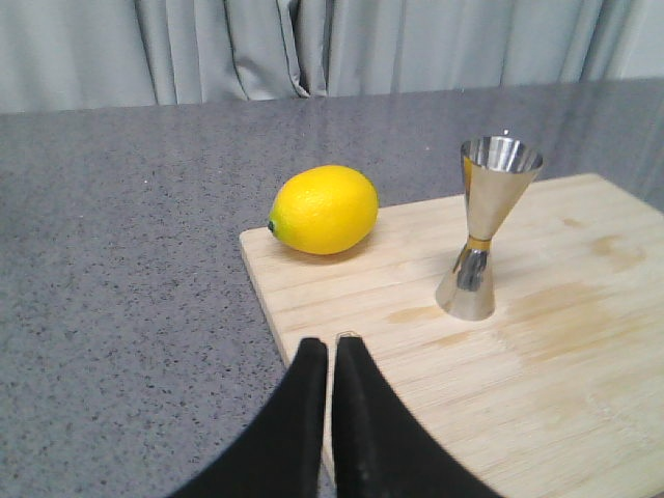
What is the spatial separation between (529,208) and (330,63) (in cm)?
37.0

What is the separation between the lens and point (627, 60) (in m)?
0.875

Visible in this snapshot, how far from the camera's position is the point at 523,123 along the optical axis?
689mm

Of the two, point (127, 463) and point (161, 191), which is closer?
point (127, 463)

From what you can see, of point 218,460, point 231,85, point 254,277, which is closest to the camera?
point 218,460

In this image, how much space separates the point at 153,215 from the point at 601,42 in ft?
2.550

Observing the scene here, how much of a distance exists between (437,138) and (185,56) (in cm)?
33.0

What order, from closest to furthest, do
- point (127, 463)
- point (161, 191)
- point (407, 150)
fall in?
point (127, 463), point (161, 191), point (407, 150)

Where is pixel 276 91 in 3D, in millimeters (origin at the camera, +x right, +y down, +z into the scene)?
(-78, -190, 713)

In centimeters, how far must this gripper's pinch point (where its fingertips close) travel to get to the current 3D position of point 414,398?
19.2

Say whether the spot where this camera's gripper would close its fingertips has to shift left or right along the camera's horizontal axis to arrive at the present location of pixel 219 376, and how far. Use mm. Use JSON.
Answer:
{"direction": "left", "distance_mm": 70}

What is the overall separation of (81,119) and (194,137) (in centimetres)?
14.3

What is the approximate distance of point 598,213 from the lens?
1.534ft

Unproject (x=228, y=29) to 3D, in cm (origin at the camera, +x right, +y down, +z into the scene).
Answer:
(-13.2, -25.2, 65.3)

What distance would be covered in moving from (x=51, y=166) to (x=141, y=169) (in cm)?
9.0

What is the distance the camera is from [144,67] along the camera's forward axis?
645 millimetres

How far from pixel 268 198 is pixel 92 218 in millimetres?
156

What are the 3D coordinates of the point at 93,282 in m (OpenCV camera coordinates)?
(-0.178, 0.041, 0.384)

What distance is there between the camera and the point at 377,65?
757 mm

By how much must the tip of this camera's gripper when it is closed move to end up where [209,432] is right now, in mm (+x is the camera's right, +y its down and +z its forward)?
(-69, 81, 172)

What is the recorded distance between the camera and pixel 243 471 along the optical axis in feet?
0.214

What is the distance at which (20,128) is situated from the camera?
0.591 metres

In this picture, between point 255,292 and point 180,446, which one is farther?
point 255,292

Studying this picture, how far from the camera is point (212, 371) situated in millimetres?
322

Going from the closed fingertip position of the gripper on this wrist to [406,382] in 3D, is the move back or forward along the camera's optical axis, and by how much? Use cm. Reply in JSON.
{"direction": "forward", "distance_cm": 18.4}

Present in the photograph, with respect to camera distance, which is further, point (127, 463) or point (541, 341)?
point (541, 341)

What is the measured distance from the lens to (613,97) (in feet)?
2.606
